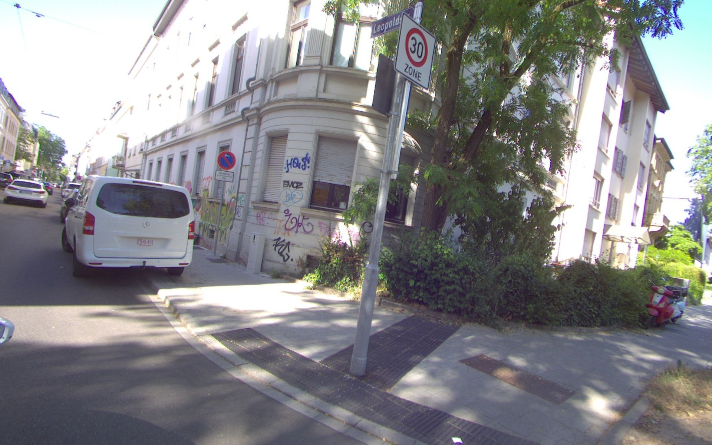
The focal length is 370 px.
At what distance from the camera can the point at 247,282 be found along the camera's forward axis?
8017mm

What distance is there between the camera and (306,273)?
898 cm

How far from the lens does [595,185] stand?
769 inches

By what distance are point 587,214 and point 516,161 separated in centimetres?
1253

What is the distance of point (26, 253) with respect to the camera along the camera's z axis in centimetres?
828

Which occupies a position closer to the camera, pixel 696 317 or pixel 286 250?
pixel 286 250

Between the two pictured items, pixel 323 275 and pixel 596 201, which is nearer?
pixel 323 275

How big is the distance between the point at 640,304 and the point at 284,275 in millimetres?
9072

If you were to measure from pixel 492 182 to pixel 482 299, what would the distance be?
3.58 metres

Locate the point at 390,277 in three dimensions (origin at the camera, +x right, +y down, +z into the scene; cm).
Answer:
(66, 89, 740)

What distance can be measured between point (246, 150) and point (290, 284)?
4.83 meters

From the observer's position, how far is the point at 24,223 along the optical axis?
13546mm

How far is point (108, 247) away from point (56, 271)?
170 cm

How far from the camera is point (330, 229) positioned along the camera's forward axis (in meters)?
9.07

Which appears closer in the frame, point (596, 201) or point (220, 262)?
point (220, 262)

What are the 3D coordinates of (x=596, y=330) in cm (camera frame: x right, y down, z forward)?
(519, 205, 796)

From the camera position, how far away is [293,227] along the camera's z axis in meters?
9.22

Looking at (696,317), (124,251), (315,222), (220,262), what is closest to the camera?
(124,251)

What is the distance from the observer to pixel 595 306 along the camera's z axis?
7844 mm

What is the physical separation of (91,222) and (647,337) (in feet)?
38.8

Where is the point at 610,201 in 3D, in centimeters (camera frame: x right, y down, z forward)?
(1593, -189, 2309)

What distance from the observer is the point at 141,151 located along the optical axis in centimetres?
2813

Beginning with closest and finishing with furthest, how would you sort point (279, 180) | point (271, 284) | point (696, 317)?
point (271, 284)
point (279, 180)
point (696, 317)
